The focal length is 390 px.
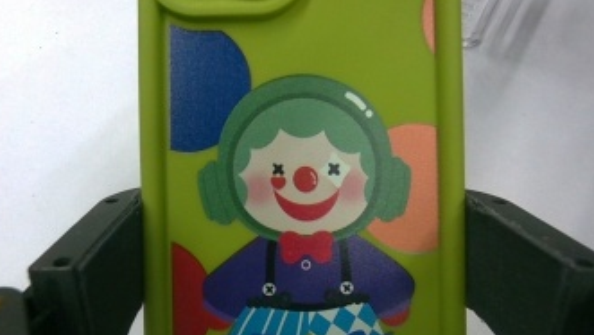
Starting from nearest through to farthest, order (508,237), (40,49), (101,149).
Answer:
(508,237)
(101,149)
(40,49)

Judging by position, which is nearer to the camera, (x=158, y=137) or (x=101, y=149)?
(x=158, y=137)

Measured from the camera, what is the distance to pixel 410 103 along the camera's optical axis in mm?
86

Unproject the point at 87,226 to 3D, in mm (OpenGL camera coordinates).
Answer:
(-40, -11, -70)

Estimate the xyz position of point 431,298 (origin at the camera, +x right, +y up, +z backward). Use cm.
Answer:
(2.9, -2.8, -8.5)

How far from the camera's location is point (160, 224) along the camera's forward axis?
80 millimetres

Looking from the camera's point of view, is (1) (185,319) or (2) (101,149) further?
(2) (101,149)

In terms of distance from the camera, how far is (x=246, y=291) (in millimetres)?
81

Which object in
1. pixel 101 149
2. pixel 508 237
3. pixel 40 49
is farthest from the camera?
pixel 40 49

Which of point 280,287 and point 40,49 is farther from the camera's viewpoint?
point 40,49

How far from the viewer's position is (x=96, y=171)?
0.197 metres

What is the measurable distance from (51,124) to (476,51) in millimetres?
254

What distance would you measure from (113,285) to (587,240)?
0.194m

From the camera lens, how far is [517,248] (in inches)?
2.82

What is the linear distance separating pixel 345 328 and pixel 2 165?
0.208 m

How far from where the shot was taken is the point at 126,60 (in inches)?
9.55

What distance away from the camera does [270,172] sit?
0.082 meters

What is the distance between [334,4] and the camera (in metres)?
0.085

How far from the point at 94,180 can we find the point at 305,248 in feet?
0.508

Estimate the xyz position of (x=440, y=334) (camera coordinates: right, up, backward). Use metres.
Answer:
(0.031, -0.036, -0.085)

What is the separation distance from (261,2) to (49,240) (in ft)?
0.526

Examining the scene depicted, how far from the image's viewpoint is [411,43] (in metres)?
0.086

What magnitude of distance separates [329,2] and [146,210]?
0.059 m
